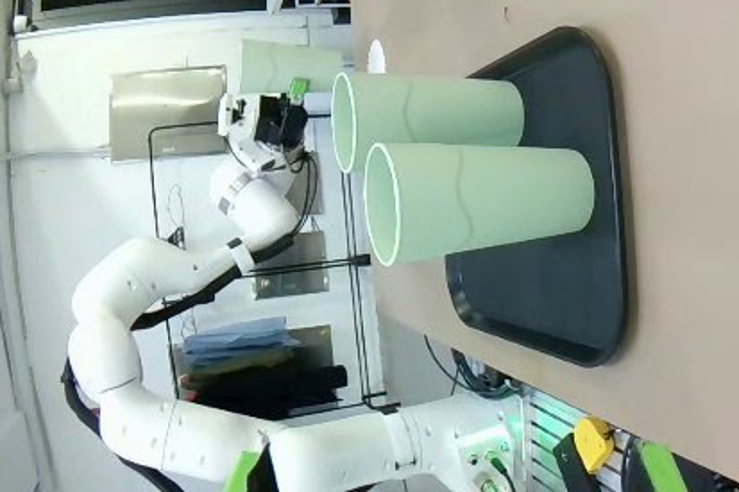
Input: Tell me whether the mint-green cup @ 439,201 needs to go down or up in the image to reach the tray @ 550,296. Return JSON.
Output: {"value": "down"}
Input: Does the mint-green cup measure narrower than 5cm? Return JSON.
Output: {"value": false}
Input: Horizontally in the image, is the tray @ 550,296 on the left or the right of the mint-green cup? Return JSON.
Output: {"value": "right"}
